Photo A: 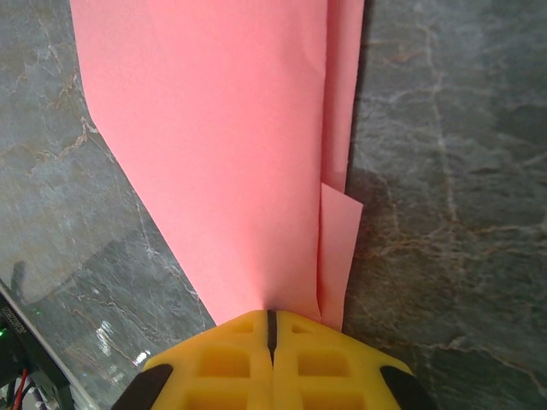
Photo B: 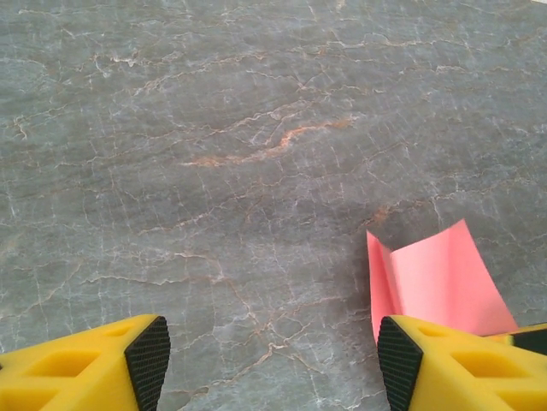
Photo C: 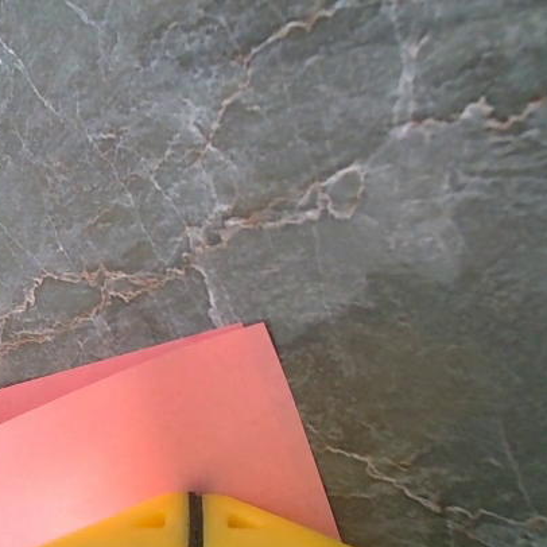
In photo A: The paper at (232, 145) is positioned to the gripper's left.
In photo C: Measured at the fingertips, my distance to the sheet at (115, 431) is 1 inch.
